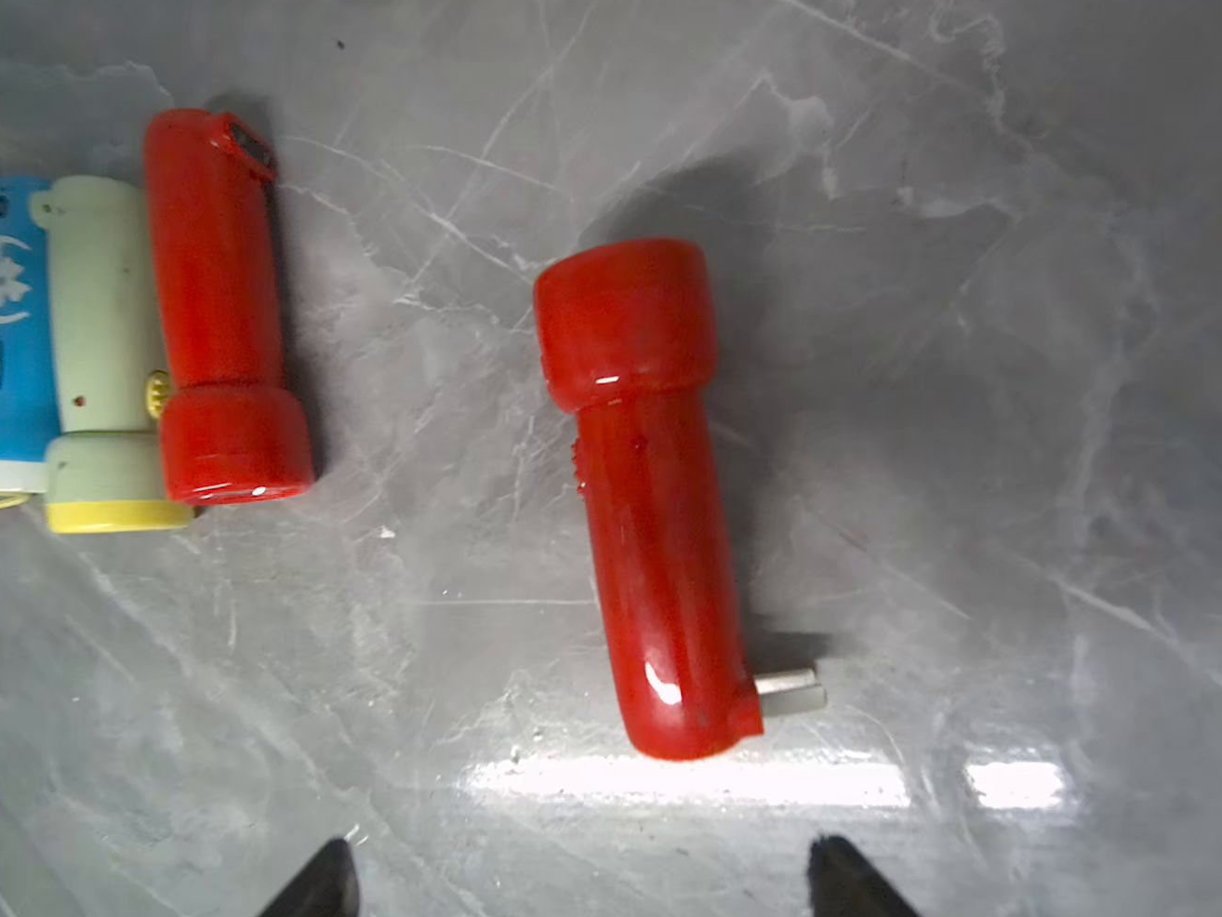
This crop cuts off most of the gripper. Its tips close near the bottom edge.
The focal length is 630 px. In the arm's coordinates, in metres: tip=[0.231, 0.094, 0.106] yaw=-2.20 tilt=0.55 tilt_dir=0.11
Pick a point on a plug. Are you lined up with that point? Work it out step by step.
Plug: pixel (791, 694)
Spot straight below the gripper: (672, 720)
Error right in the picture: about 0.026 m
Error up in the picture: about -0.001 m
Picture right, in the arm's axes = (cos(yaw), sin(yaw)) = (cos(-2.20), sin(-2.20)) = (-0.589, -0.808)
Picture up, in the arm's axes = (-sin(yaw), cos(yaw)) = (0.808, -0.589)
Move = error right * picture right + error up * picture up = 0.026 * (-0.589, -0.808) + (-0.001) * (0.808, -0.589) = (-0.016, -0.020) m
Target = tip + move = (0.231, 0.094) + (-0.016, -0.020) = (0.215, 0.074) m
Length of the move = sqrt((-0.016)^2 + (-0.020)^2) = 0.026 m
Lined up (within 0.02 m)? 0.026 >= 0.02, so no
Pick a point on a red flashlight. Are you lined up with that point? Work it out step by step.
Red flashlight: pixel (650, 514)
Spot straight below the gripper: (672, 720)
Error right in the picture: about -0.006 m
Error up in the picture: about 0.047 m
Picture right, in the arm's axes = (cos(yaw), sin(yaw)) = (cos(-2.20), sin(-2.20)) = (-0.589, -0.808)
Picture up, in the arm's axes = (-sin(yaw), cos(yaw)) = (0.808, -0.589)
Move = error right * picture right + error up * picture up = -0.006 * (-0.589, -0.808) + 0.047 * (0.808, -0.589) = (0.042, -0.023) m
Target = tip + move = (0.231, 0.094) + (0.042, -0.023) = (0.273, 0.071) m
Length of the move = sqrt(0.042^2 + (-0.023)^2) = 0.048 m
Lined up (within 0.02 m)? 0.048 >= 0.02, so no
